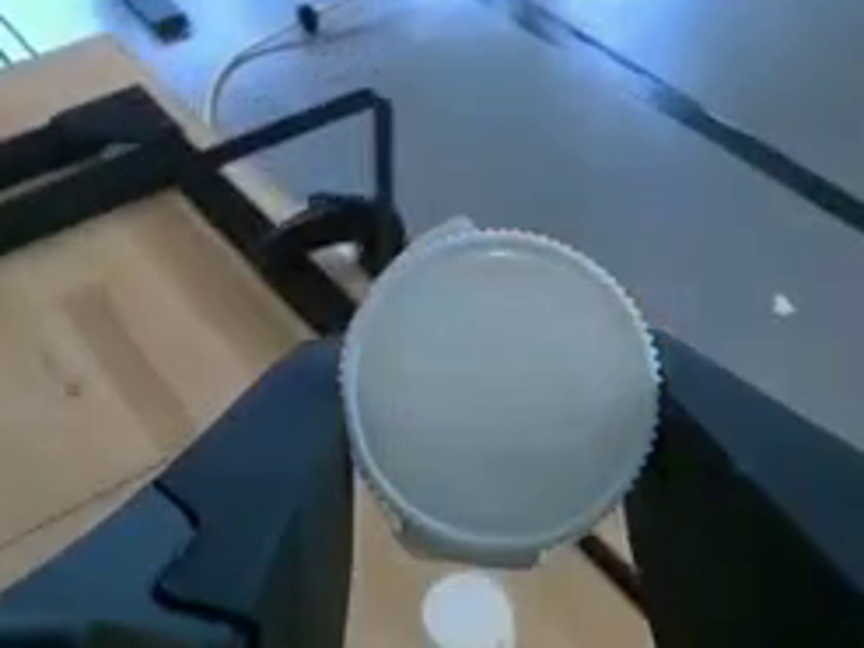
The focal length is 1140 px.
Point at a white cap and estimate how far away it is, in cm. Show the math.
Position in the image: (501, 390)
Opposite edges: (468, 566), (524, 234)
Apparent size = sqrt((524 - 468)^2 + (566 - 234)^2) = 337 px
Real size: about 2.7 cm
Depth = focal length * real size / apparent size = 1140 * 2.7 / 337 = 9.1 cm
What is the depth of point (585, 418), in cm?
9.2
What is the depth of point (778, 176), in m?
2.078
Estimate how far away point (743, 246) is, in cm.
193.2
